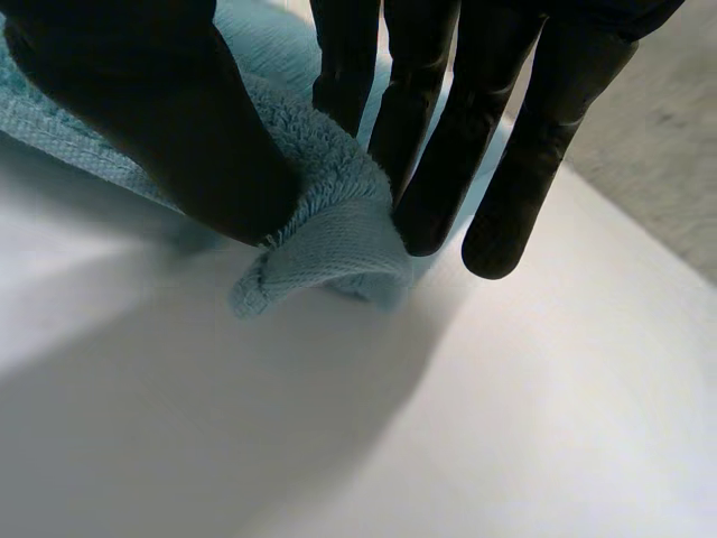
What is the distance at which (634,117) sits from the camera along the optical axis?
52.2cm

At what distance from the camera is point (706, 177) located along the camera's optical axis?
508 mm

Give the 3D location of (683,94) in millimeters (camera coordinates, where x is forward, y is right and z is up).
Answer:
(492, 371, 192)

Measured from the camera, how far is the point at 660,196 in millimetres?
536

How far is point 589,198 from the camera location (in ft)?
1.71

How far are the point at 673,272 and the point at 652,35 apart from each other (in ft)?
0.88

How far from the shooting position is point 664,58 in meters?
0.49

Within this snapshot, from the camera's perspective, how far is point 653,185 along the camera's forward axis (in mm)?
535

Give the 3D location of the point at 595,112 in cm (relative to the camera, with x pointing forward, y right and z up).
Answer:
(53.9, 29.7, 18.8)

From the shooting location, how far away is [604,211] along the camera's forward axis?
1.694 feet

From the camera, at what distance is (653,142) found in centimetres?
52.1

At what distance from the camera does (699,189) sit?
514mm

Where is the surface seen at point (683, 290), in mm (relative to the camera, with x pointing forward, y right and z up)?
(474, 357, -28)
